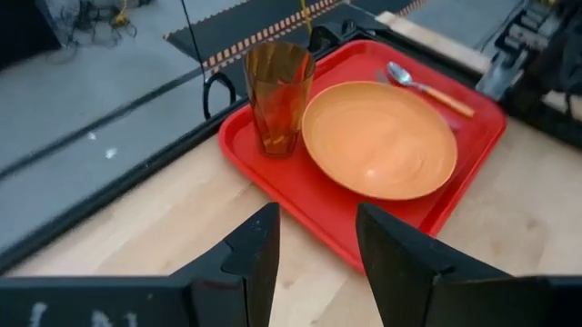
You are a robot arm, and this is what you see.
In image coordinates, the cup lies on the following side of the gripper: left.
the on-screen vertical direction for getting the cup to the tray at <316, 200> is down
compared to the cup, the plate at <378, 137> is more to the right in this shot.
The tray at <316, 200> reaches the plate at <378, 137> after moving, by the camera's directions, 0.11 metres to the right, 0.10 metres up and 0.07 metres forward.
